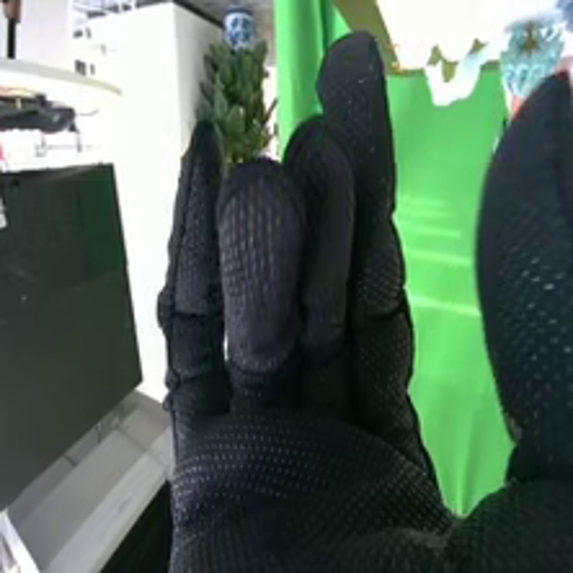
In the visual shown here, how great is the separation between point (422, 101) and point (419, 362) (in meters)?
0.693

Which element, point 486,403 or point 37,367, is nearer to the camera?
point 37,367

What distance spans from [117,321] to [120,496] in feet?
4.643

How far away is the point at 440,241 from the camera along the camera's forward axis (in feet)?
4.313

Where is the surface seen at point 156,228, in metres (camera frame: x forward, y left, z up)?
(2.057, 0.919, 0.230)

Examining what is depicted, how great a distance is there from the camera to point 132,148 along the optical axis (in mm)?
2045

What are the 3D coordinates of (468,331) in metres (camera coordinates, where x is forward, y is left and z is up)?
(1.350, -0.852, -0.119)

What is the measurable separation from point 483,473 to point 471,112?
97.9 centimetres

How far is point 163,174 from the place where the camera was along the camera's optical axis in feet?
6.497

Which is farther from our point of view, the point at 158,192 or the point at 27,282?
the point at 158,192

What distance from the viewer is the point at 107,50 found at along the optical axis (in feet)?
6.573

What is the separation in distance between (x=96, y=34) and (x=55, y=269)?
6.367 ft

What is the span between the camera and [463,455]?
4.726ft

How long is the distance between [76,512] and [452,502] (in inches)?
82.18

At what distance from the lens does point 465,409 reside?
4.606ft

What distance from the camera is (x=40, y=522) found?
5.376 ft

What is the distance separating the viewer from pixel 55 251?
1.825 feet

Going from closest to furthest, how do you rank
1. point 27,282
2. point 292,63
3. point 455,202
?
point 27,282, point 455,202, point 292,63

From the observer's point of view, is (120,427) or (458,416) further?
(120,427)

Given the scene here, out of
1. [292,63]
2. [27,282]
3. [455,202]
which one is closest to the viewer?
[27,282]

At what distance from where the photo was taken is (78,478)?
1.835 m

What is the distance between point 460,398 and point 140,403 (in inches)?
85.25

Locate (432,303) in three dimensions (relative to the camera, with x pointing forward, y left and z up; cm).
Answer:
(137.3, -69.2, -4.5)
